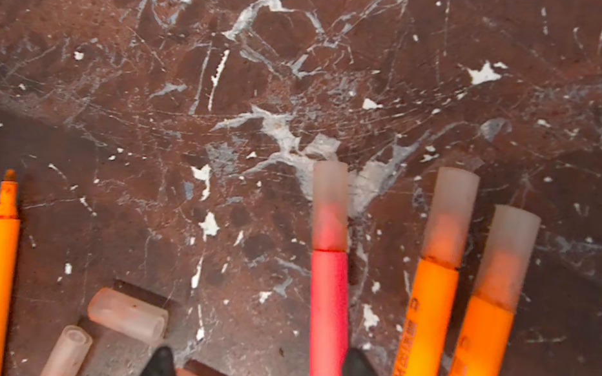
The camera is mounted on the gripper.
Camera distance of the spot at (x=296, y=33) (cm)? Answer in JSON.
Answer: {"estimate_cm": 22}
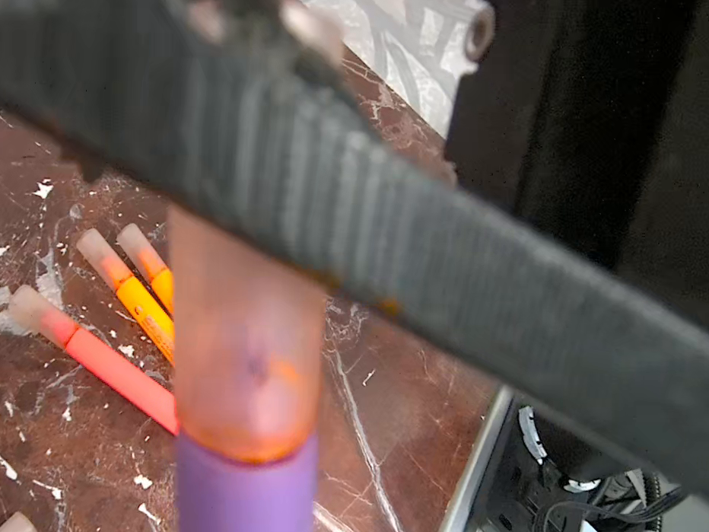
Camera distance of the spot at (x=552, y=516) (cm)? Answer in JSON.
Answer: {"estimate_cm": 37}
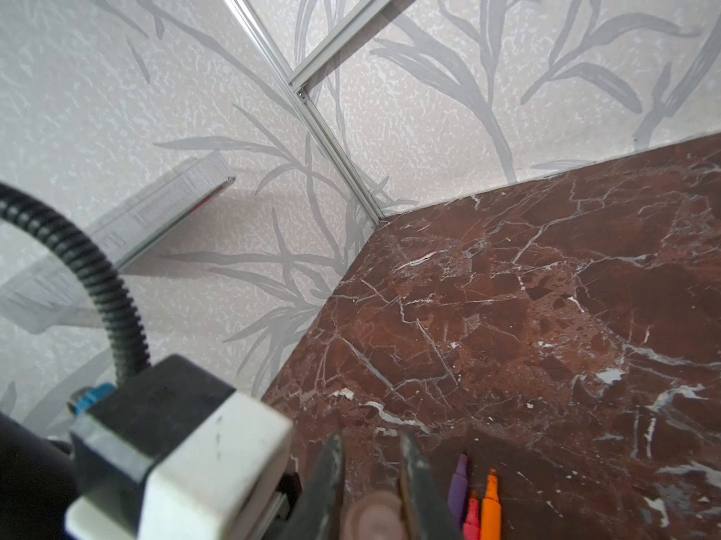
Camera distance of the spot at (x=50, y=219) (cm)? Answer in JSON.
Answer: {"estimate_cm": 10}
